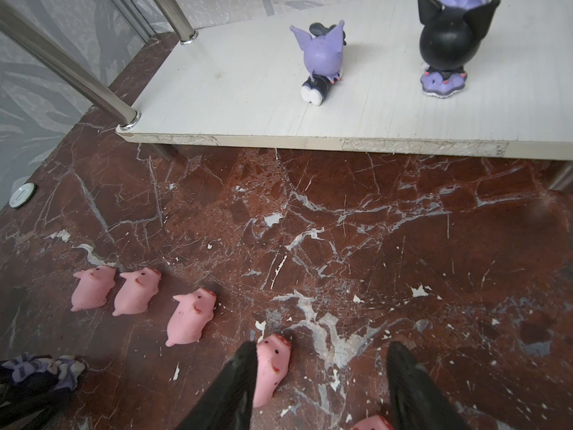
Query: Cropping steadily from the right border, which object starts losing pixels first: the endmost pig near (275, 348) or the black figurine near (456, 18)?
Result: the black figurine
Query: If every pixel's x is replaced by the image width minus x, which side of the pink pig near (191, 315) does the black figurine near (456, 18) land on, right or left?
Result: left
Query: If the photo were rotated 180 degrees, which side would the pink pig near (191, 315) end up on, left or right?
Result: right
